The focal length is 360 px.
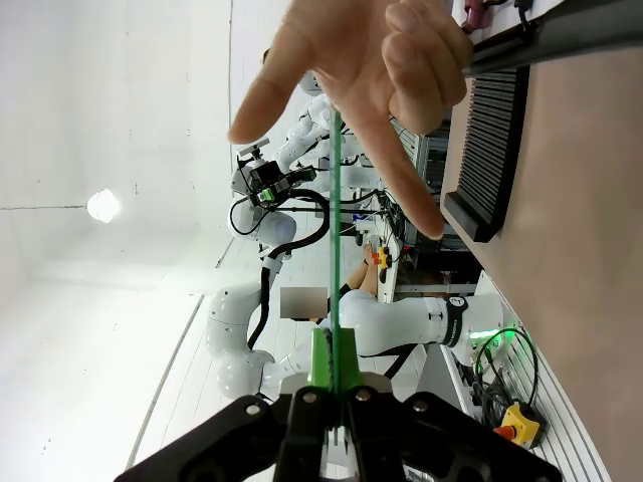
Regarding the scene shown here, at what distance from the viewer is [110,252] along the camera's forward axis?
4180mm

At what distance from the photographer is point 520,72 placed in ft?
1.460

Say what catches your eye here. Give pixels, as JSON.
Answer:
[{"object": "board", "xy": [334, 201]}]

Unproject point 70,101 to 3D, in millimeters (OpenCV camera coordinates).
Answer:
(-3527, -2040, 3908)

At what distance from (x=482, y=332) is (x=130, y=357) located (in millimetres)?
2968

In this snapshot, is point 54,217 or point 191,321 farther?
point 54,217

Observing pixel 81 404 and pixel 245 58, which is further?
pixel 245 58

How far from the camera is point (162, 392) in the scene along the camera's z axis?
2.519 m

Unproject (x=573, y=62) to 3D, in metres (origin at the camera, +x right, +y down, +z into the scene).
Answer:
(0.316, -0.233, 0.334)

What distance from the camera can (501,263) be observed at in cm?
55.7

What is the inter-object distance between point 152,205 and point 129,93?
160.2cm

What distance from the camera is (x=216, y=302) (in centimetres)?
88.4

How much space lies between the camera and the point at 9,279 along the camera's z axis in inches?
130.84

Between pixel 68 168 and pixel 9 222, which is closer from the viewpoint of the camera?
pixel 9 222

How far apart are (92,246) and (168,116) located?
79.59 inches

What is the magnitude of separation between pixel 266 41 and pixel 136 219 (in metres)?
3.054

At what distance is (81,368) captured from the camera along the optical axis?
2.539 metres

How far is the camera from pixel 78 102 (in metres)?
3.922
